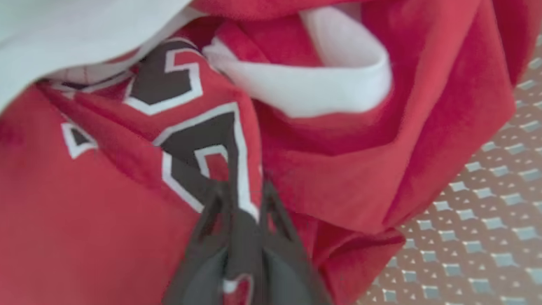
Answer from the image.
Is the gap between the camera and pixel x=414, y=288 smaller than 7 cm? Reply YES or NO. NO
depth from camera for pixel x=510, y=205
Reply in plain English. That's 13.0 cm.
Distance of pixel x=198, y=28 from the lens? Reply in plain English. About 11.5 cm from the camera.
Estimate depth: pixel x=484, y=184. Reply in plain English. That's 14.4 cm.
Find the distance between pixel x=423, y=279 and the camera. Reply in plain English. 13.8 cm, roughly.
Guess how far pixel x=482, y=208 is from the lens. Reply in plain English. Roughly 13.8 cm from the viewpoint.
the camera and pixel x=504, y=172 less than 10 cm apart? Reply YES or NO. NO
